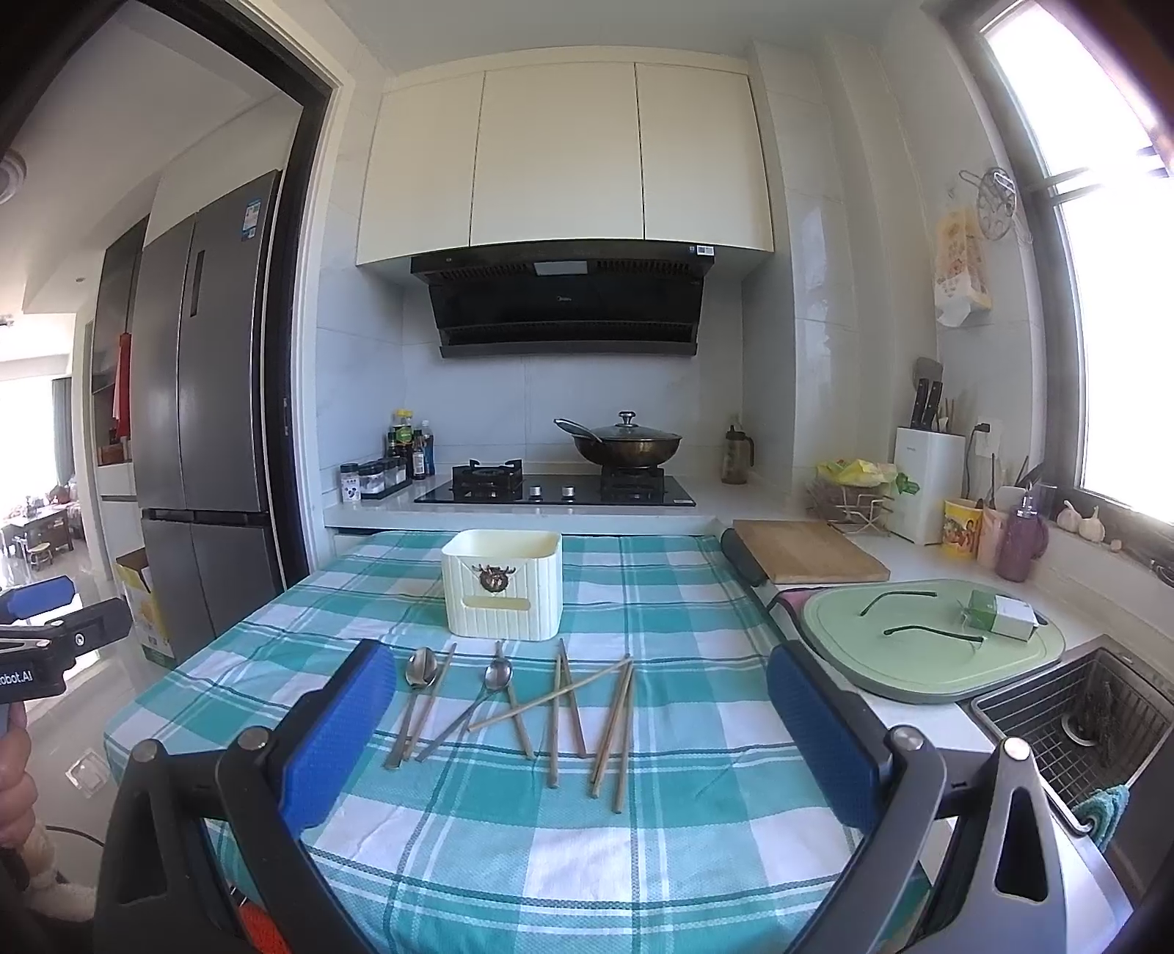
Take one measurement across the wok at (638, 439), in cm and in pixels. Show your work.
Real size ≈ 29.8 cm
Edge pixels: (574, 439), (681, 439)
Size in the image = 681 - 574 = 107 px
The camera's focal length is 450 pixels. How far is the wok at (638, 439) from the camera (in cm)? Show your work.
Depth = focal length * real size / size in the image = 450 * 29.8 / 107 = 125.3 cm
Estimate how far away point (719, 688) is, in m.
0.483
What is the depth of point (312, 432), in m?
1.022
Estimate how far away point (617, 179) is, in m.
1.032
